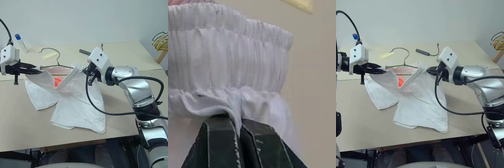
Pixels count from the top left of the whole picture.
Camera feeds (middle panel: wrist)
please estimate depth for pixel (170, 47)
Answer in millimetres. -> 95
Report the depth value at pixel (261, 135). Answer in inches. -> 3.0
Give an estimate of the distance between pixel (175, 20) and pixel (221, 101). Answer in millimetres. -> 26
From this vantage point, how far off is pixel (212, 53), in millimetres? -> 98
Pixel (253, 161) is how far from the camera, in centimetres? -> 7.1
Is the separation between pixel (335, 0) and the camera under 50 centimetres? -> no
